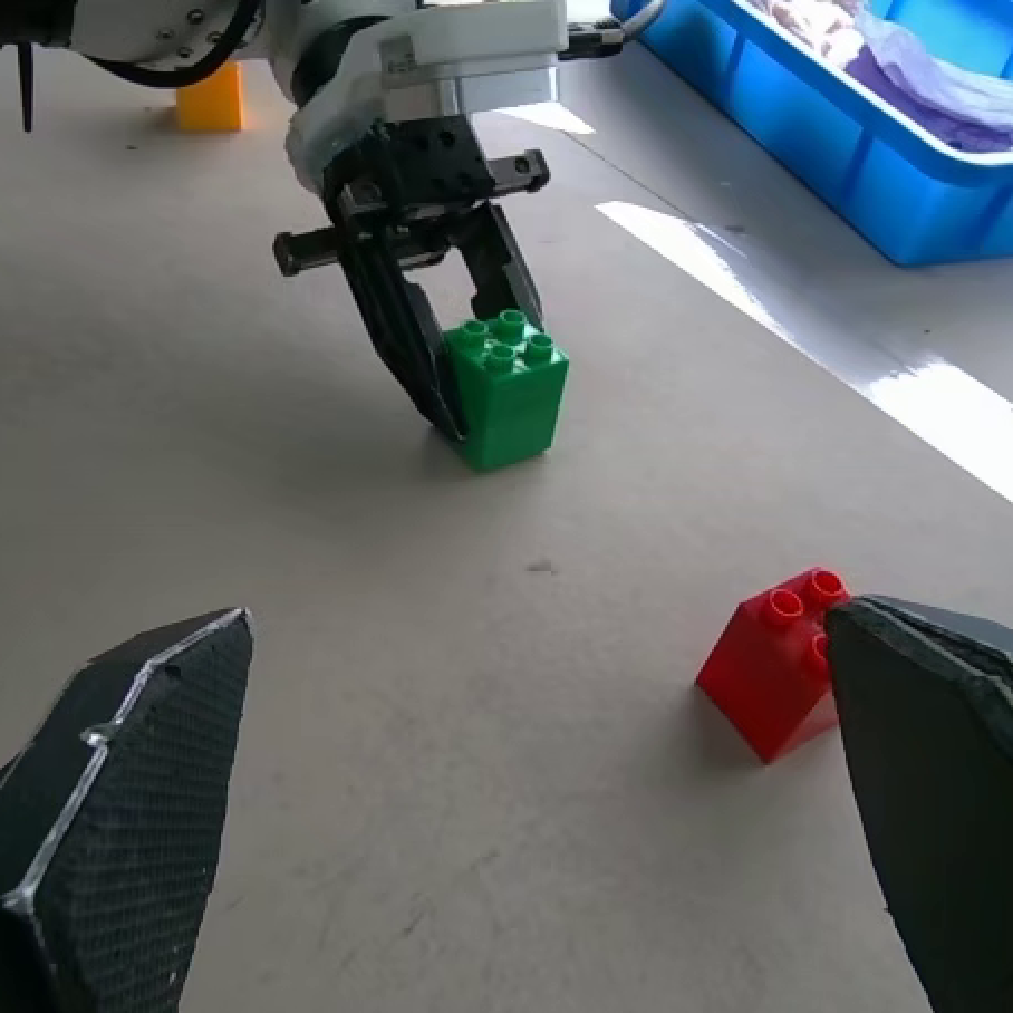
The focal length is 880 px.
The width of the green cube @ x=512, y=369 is 1.3 inches.
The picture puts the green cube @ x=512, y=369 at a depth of 10.6 inches.
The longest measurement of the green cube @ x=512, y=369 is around 1.9 inches.
